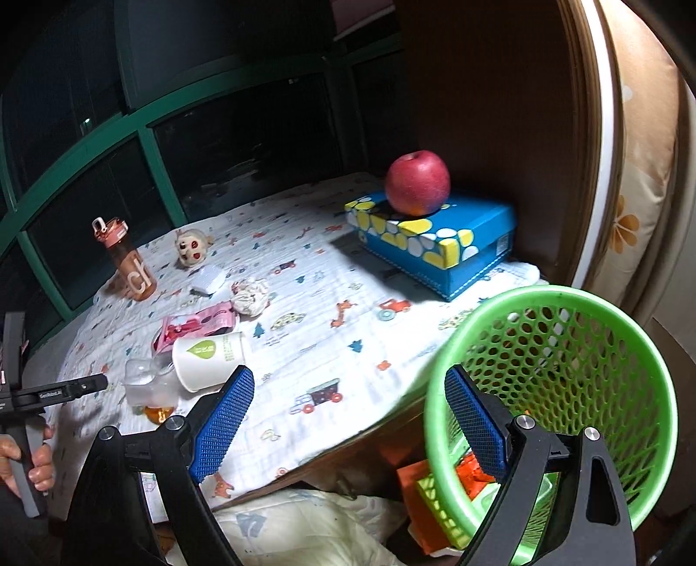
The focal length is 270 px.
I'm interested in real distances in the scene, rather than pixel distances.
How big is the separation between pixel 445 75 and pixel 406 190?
222mm

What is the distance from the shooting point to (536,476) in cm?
4.4

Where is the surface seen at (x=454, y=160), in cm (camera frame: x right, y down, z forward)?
(17.4, -22.0, 36.8)

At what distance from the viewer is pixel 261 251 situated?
54.5cm

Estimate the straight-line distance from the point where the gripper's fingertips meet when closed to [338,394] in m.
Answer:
0.137

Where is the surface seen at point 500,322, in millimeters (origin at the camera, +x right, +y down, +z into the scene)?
(157, 27, 242)

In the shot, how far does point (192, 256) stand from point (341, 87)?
0.684 meters

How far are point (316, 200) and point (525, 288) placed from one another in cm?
62.3

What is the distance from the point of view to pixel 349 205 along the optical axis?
41.9 centimetres

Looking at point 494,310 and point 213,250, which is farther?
point 213,250

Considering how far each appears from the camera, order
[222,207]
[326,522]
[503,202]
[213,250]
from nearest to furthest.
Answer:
1. [326,522]
2. [503,202]
3. [213,250]
4. [222,207]

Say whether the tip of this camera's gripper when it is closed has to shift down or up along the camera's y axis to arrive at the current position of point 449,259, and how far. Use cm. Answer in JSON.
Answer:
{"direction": "up", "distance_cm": 7.6}

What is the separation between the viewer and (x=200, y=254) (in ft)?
1.861

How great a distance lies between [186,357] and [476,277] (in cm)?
36.6

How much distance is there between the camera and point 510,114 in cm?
23.5

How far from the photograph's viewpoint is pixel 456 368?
4.05 inches

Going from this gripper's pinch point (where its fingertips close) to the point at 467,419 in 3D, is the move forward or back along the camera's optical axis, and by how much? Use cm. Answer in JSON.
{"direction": "back", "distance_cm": 4.6}

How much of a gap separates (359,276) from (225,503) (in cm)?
34.6

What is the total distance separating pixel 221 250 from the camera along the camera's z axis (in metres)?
0.608

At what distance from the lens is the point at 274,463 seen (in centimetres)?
20.3

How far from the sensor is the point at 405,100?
54.5 cm

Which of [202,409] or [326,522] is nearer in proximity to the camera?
[202,409]

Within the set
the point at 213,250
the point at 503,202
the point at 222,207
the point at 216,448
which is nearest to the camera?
the point at 216,448

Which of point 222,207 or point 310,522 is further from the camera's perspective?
point 222,207

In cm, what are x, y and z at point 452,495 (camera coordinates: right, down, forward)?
(6.3, 11.9, 11.8)

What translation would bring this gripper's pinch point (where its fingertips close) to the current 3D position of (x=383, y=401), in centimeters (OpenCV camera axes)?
(3.2, 6.1, 10.4)

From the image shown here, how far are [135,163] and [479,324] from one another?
2.973ft
